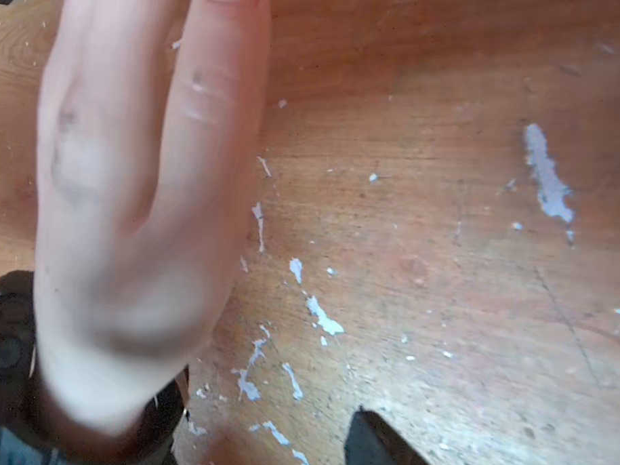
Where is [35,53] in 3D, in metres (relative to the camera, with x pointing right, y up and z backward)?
(-0.196, 0.121, -0.281)

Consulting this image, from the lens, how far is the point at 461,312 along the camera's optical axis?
0.180 metres

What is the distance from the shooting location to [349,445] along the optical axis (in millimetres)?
112

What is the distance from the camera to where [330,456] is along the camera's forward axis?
0.212m

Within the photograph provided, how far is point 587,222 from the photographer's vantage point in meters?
0.161

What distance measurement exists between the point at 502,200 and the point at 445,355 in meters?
0.053

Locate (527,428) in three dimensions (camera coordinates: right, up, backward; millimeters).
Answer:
(62, -55, -177)

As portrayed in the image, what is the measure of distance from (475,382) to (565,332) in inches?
1.22

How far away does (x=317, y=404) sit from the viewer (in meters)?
0.211

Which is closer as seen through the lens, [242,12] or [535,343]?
[242,12]

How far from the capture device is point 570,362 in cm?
16.9

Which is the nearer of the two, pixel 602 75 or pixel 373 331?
pixel 602 75

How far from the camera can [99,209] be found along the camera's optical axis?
10.1 centimetres

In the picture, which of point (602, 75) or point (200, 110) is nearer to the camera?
point (200, 110)

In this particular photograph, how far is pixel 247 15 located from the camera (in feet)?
0.319

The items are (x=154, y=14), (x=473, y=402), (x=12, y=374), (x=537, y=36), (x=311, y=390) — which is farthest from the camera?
(x=311, y=390)

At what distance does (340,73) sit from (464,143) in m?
0.050

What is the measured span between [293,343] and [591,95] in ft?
0.429

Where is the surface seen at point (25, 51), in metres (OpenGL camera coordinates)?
(-0.209, 0.126, -0.287)

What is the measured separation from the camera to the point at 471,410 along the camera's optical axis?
183 mm

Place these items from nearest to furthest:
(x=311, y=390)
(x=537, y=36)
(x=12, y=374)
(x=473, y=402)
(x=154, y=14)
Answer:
(x=154, y=14), (x=12, y=374), (x=537, y=36), (x=473, y=402), (x=311, y=390)

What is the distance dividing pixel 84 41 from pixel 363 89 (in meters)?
0.113
